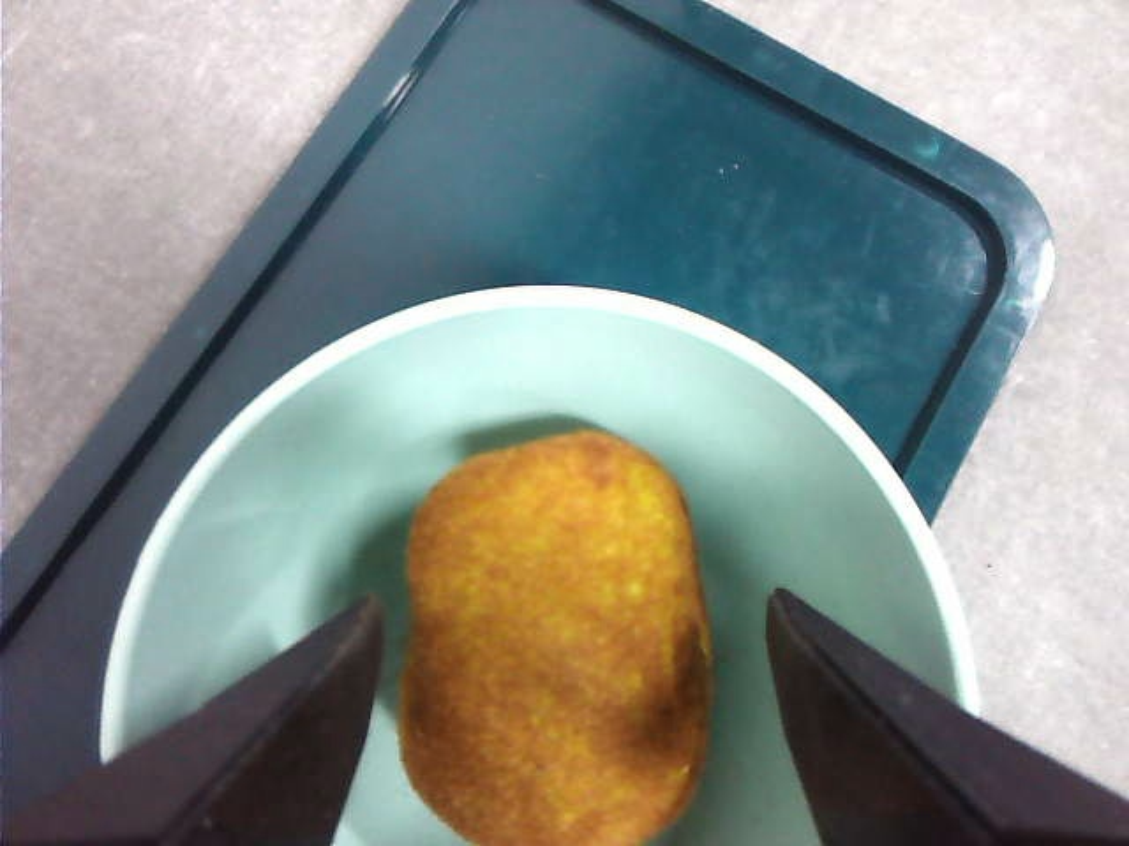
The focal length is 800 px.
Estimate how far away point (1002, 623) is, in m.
0.176
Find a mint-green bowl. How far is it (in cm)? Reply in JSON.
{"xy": [794, 478], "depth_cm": 13.3}
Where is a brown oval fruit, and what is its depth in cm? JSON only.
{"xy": [556, 644], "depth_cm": 12.5}
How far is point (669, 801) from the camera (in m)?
0.125
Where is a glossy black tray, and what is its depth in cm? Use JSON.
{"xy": [706, 177], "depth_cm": 19.3}
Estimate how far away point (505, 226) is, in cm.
18.9
